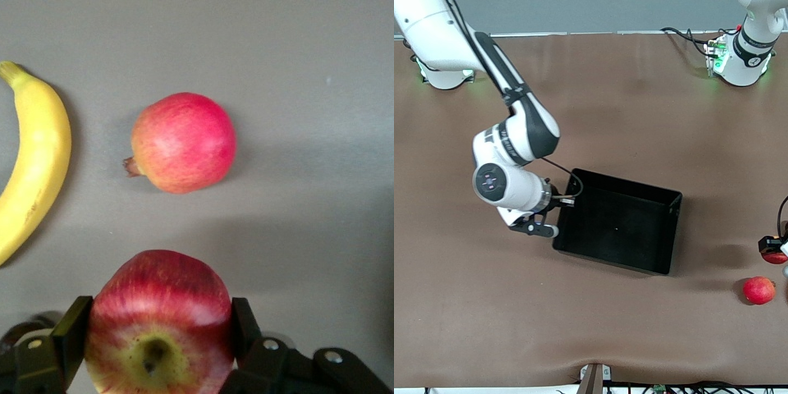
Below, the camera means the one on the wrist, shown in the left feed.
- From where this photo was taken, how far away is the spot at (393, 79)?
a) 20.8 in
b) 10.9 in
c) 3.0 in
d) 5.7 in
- b) 10.9 in
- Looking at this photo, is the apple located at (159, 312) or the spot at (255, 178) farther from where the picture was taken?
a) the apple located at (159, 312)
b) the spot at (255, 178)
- b) the spot at (255, 178)
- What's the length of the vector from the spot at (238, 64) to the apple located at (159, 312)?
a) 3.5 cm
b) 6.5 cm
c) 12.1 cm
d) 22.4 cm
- d) 22.4 cm
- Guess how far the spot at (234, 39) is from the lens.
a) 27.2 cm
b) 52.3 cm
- a) 27.2 cm
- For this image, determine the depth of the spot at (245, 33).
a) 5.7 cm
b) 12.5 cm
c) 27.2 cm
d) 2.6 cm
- c) 27.2 cm
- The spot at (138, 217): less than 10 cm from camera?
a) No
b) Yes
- a) No
